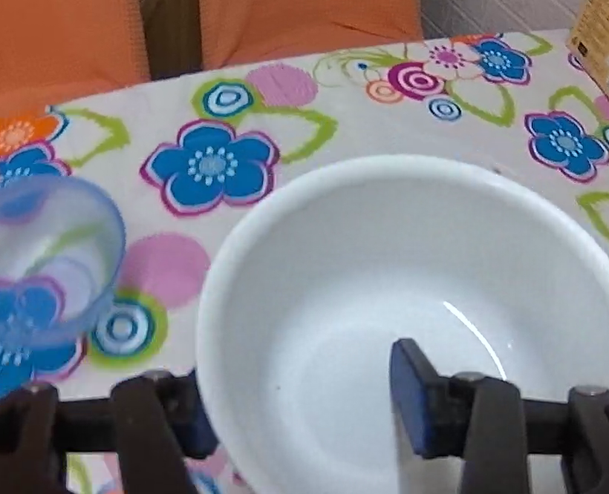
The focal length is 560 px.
How far away from the viewer does the spot at [492, 122] sit? Use mm. Return JSON.
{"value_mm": 417}

What's the distance to the spot at [148, 351] from the camera position? Use mm. Return JSON.
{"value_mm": 276}

Which object lies further away from the lens, the spot at [69, 393] or the spot at [557, 323]? Return JSON.
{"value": "spot at [69, 393]"}

which one is more distant the spot at [437, 283] or the spot at [577, 112]
Return JSON.
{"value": "spot at [577, 112]"}

